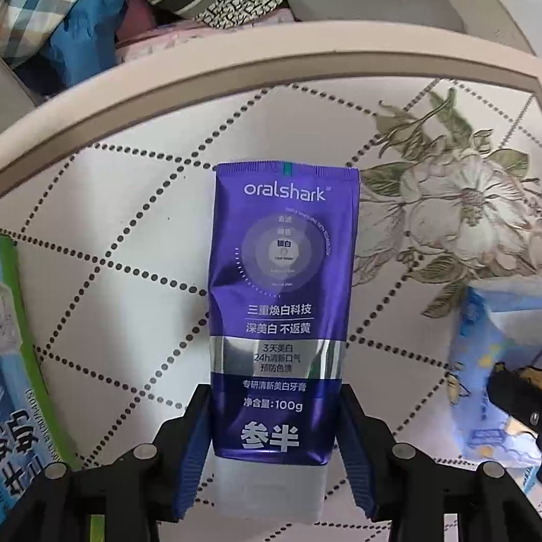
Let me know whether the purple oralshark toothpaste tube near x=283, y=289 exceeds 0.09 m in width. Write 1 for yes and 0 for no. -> 0
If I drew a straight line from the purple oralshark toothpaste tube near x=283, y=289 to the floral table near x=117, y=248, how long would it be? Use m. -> 0.073 m
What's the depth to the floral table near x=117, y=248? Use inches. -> 4.6 in
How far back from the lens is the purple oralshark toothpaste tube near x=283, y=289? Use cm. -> 9.4 cm
